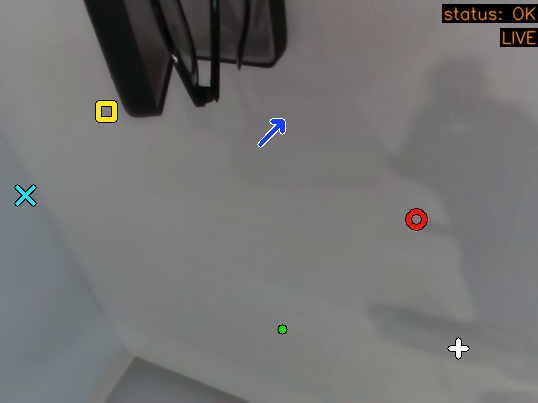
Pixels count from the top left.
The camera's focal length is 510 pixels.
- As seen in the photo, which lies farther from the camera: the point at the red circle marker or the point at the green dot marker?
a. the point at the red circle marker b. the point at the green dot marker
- b
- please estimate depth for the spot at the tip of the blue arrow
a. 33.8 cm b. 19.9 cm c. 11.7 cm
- a
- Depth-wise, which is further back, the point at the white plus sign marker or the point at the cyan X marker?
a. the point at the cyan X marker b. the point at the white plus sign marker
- a
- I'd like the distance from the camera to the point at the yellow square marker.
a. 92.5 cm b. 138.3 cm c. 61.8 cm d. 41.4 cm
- d
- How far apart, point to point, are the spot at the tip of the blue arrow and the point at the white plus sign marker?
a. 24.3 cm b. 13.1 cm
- a
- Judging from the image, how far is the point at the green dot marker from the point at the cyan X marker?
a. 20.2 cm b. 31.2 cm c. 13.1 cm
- b
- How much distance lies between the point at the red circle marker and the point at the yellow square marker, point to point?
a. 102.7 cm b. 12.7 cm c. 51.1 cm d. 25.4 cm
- d
